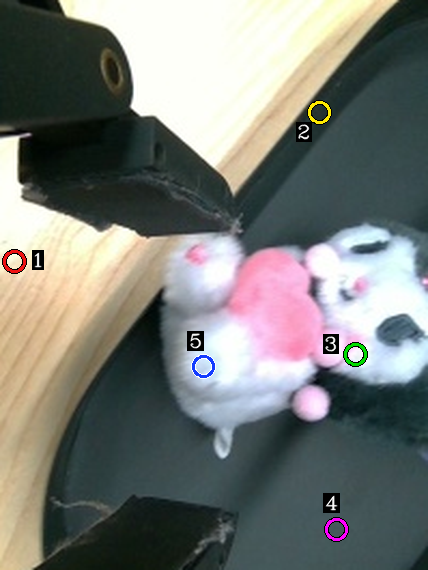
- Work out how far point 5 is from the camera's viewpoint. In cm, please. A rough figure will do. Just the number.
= 12
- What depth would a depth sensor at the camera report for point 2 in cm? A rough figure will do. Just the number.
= 18
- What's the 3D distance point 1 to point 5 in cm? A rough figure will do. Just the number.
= 9
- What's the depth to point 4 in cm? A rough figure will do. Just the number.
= 17
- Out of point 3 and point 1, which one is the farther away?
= point 1
